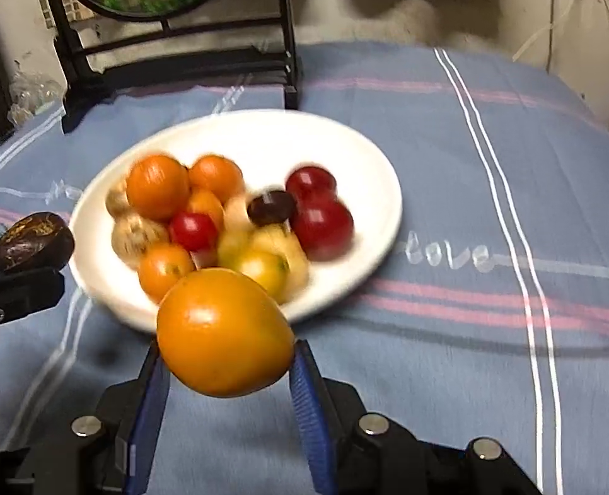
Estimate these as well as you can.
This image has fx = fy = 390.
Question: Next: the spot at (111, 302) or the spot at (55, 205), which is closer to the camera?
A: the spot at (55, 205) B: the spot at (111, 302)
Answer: B: the spot at (111, 302)

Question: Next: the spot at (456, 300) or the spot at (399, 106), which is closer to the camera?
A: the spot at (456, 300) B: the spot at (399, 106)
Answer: A: the spot at (456, 300)

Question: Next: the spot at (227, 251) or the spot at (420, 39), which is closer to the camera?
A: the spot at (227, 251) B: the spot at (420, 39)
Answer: A: the spot at (227, 251)

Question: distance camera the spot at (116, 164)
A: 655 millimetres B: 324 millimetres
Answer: B: 324 millimetres

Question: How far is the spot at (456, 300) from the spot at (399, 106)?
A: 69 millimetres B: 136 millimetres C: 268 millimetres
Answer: C: 268 millimetres

